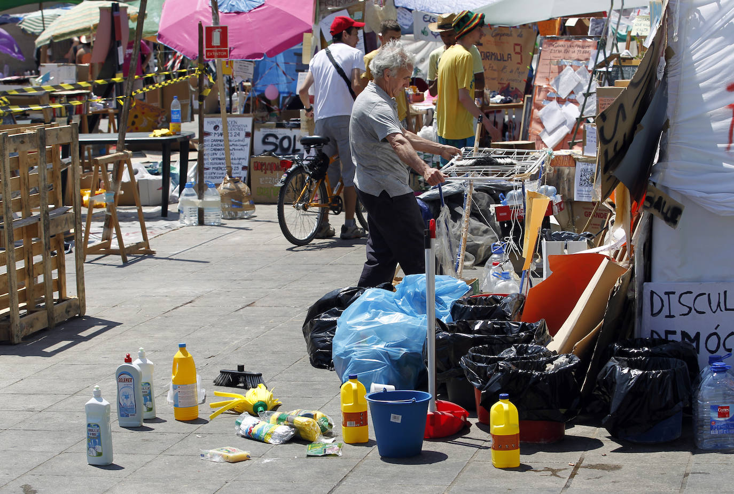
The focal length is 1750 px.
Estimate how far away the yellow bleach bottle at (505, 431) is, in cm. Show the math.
Endpoints: (504, 393), (505, 468)
Physical size ~ 34.5 cm
Size in the image = sqrt((505 - 504)**2 + (468 - 393)**2) = 75 px
Depth = focal length * physical size / size in the image = 1750 * 34.5 / 75 = 805.0 cm
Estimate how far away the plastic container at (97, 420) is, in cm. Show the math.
Endpoints: (97, 385), (99, 465)
Physical size ~ 39.1 cm
Size in the image = sqrt((99 - 97)**2 + (465 - 385)**2) = 80 px
Depth = focal length * physical size / size in the image = 1750 * 39.1 / 80 = 855.3 cm
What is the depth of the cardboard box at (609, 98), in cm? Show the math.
Endpoints: (597, 88), (624, 88)
Physical size ~ 21.8 cm
Size in the image = 624 - 597 = 27 px
Depth = focal length * physical size / size in the image = 1750 * 21.8 / 27 = 1413.0 cm
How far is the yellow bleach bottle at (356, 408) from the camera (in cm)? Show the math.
Endpoints: (352, 374), (356, 443)
Physical size ~ 34.9 cm
Size in the image = sqrt((356 - 352)**2 + (443 - 374)**2) = 69 px
Depth = focal length * physical size / size in the image = 1750 * 34.9 / 69 = 885.1 cm
